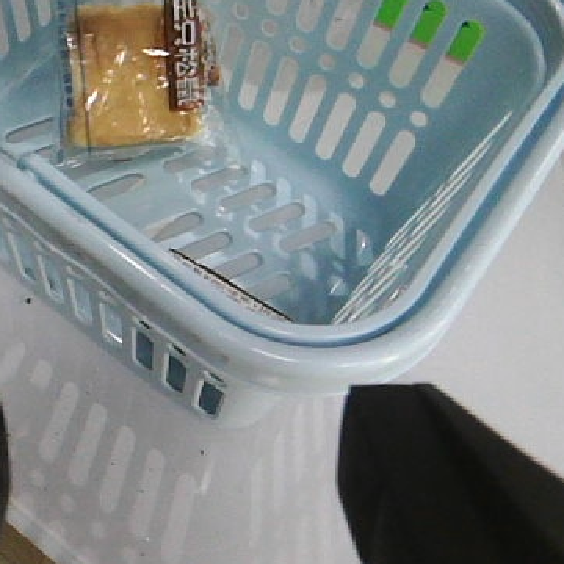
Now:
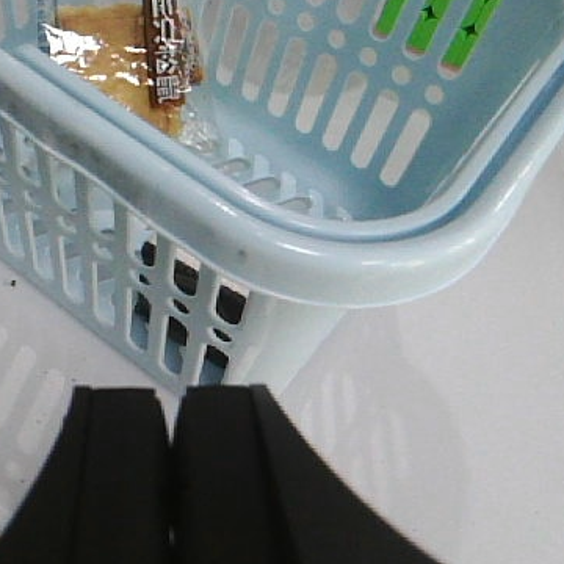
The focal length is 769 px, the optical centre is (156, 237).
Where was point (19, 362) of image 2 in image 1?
[37, 376]
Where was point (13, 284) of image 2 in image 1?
[28, 301]
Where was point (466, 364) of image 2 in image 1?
[447, 362]
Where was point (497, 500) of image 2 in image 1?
hidden
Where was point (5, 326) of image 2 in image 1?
[23, 342]
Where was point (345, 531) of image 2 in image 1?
on the gripper
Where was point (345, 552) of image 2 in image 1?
on the gripper
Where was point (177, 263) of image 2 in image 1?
hidden
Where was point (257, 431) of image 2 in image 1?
on the gripper
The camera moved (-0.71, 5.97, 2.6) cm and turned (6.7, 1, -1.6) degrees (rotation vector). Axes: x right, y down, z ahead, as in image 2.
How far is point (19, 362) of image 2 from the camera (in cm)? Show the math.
Match in image 1: (37, 376)
Lens distortion: small
Corrected for the turn = (37, 376) rotated by (-6.7, -1, 1.6) degrees = (14, 468)
Disparity in y = 468 - 362 = 106 px
Pixels from centre = 468 - 237 = 231 px
Depth = (focal length · move down - pixels from centre · move ahead) / disparity = (769 · 5.97 - 231 · 2.6) / 106 = (4590.93 - 600.6) / 106 = 3990.33 / 106 = 37.6 cm
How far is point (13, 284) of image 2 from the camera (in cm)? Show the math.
Match in image 1: (28, 301)
Lens distortion: small
Corrected for the turn = (28, 301) rotated by (-6.7, -1, 1.6) degrees = (9, 389)
Disparity in y = 389 - 284 = 105 px
Pixels from centre = 389 - 237 = 152 px
Depth = (focal length · move down - pixels from centre · move ahead) / disparity = (769 · 5.97 - 152 · 2.6) / 105 = (4590.93 - 395.2) / 105 = 4195.73 / 105 = 40.0 cm
